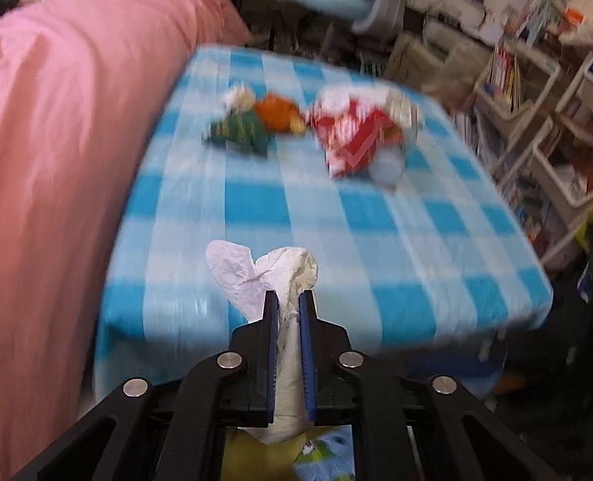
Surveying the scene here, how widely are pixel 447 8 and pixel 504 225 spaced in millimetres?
1328

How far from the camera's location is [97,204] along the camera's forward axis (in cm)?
20.2

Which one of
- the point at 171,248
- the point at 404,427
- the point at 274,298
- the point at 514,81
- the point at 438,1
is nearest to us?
the point at 404,427

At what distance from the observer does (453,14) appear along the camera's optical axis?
102.1 centimetres

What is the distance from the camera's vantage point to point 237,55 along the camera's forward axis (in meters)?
0.445

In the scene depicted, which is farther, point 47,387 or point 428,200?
point 428,200

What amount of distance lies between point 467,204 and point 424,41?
1.247 m

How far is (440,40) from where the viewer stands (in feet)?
3.313

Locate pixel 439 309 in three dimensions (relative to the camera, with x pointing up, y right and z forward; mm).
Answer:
(-61, 125, 242)

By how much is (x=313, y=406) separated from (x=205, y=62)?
1.596 ft

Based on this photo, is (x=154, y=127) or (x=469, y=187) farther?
(x=469, y=187)

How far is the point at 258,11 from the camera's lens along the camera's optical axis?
1.375 metres

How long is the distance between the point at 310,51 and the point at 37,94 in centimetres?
154.9

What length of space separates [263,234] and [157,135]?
6.29 inches

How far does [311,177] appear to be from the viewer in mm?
304

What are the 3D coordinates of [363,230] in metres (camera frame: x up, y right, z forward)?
(0.009, 0.062, 0.277)

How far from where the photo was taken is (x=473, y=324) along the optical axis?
243 millimetres

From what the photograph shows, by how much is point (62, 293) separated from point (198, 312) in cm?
9.7

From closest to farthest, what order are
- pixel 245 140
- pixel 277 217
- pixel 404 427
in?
pixel 404 427 → pixel 277 217 → pixel 245 140

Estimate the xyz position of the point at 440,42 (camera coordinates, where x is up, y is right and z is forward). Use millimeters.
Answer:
(855, 647, 1016)

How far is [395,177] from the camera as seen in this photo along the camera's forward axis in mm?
308

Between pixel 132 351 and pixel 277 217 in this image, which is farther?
pixel 277 217

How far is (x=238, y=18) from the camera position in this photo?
69.4cm
